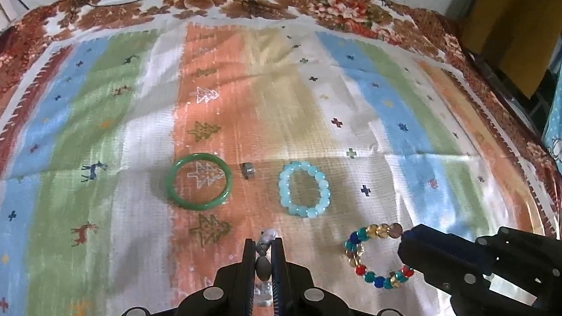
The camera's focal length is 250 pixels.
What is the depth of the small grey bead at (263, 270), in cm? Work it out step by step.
Real size ≈ 1.2 cm
Opposite edges: (263, 255), (263, 281)
Size in pixels = 281 - 255 = 26 px
Distance from the camera = focal length × real size / size in pixels = 250 × 1.2 / 26 = 11.5 cm
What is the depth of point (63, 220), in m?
0.212
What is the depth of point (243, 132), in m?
0.317
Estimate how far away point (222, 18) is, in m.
0.508
